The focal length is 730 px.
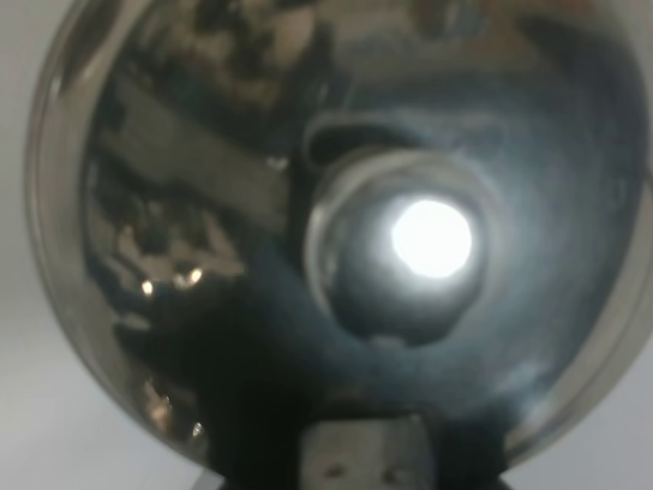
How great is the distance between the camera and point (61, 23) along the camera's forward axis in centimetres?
16.9

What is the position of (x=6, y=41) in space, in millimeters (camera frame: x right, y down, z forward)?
(-70, -44, 162)

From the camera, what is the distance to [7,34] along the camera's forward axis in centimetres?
16.1

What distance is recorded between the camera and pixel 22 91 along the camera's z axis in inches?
6.78

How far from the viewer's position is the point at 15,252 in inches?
7.89

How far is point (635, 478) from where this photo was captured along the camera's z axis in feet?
0.902

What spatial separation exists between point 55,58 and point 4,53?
11 mm

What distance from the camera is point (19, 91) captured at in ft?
0.563

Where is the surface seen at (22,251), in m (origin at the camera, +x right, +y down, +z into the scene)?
(-0.084, 0.002, 0.202)

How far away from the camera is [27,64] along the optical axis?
169mm

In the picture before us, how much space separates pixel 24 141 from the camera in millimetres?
181

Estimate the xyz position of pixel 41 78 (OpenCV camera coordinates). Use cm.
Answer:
(-6.6, -3.9, 17.2)

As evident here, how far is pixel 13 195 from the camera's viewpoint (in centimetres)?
18.9
